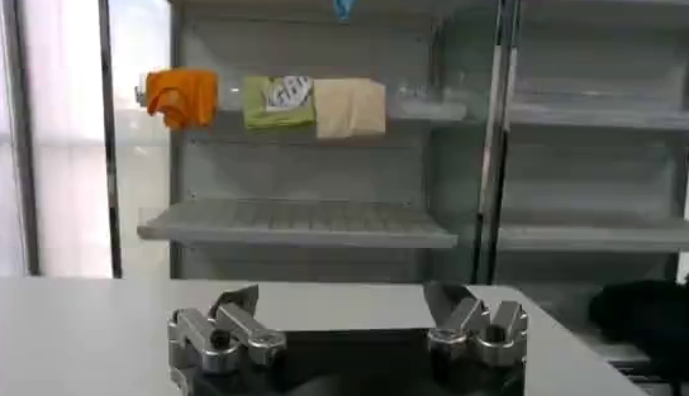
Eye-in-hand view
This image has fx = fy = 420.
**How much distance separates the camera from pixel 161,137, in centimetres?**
139.0 cm

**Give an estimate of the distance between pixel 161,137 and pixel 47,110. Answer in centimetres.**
67.2 cm

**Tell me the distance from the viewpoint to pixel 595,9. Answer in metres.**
1.264 m

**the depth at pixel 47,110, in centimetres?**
166.6 cm

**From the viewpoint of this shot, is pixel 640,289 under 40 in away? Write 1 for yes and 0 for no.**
0

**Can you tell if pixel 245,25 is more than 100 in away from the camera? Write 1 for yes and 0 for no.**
0

